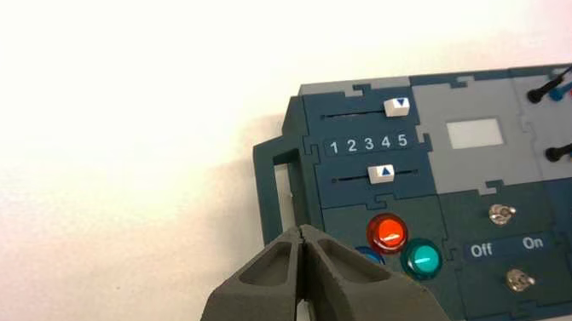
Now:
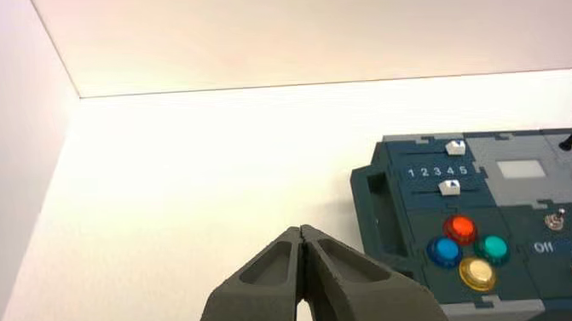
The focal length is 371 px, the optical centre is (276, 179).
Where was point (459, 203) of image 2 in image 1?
[390, 194]
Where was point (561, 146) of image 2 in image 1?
[529, 95]
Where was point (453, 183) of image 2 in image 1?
[386, 170]
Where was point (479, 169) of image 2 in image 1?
[423, 138]
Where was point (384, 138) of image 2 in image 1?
[302, 89]
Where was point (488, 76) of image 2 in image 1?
out of view
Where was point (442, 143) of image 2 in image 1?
[379, 97]
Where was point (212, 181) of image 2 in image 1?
[74, 139]
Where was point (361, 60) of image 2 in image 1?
out of view
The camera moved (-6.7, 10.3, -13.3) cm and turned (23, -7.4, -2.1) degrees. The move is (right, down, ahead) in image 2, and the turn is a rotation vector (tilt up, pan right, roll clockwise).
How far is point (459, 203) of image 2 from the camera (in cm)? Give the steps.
In image 1: (390, 194)
Lens distortion: small
Corrected for the turn = (390, 194) rotated by (-23, 7.4, 2.1) degrees = (458, 366)
Shift in y = 366 − 203 = 163 px
Pixels from centre = 366 − 179 = 187 px
Depth = (focal length × move down − pixels from centre × move ahead) ÷ shift = (371 × 10.3 − 187 × (-13.3)) ÷ 163 = (3821.3 − (-2487.1)) ÷ 163 = 6308.4 ÷ 163 = 38.7 cm
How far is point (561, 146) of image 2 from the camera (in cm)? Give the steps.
In image 1: (529, 95)
Lens distortion: small
Corrected for the turn = (529, 95) rotated by (-23, 7.4, 2.1) degrees = (605, 257)
Shift in y = 257 − 146 = 111 px
Pixels from centre = 257 − 179 = 78 px
Depth = (focal length × move down − pixels from centre × move ahead) ÷ shift = (371 × 10.3 − 78 × (-13.3)) ÷ 111 = (3821.3 − (-1037.4)) ÷ 111 = 4858.7 ÷ 111 = 43.8 cm
